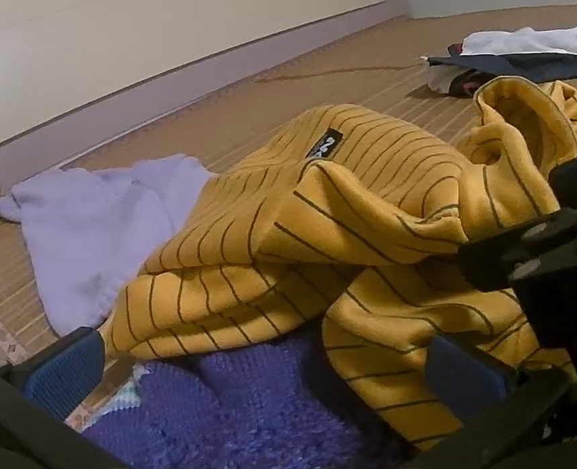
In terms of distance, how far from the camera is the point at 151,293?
0.260 meters

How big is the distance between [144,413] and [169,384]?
21 mm

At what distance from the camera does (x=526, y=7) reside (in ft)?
4.781

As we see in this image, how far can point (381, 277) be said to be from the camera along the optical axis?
0.698 feet

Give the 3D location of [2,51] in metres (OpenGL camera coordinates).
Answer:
(-0.556, 0.356, -0.825)

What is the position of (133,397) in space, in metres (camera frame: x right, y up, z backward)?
(-0.082, -0.087, -0.250)

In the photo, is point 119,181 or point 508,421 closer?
point 508,421

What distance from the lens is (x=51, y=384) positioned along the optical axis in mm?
105

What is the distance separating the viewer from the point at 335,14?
149.9 cm

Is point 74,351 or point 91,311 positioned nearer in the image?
point 74,351

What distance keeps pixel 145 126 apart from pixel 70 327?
0.725 m

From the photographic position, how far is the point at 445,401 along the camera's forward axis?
12.5 cm

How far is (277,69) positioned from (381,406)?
1.183 meters

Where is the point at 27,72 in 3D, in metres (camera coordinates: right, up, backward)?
(-0.510, 0.319, -0.860)

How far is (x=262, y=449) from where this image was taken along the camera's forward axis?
21.5 centimetres

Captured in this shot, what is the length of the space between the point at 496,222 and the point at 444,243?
21 millimetres

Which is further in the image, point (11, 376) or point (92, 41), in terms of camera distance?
point (92, 41)

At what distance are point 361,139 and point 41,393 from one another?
233 millimetres

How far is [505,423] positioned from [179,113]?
1047mm

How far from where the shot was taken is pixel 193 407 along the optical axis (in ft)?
0.802

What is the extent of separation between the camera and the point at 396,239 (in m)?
0.194

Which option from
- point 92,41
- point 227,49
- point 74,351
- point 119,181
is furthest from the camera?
point 227,49

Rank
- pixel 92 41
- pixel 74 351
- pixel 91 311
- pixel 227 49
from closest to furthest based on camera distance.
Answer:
pixel 74 351 < pixel 91 311 < pixel 92 41 < pixel 227 49
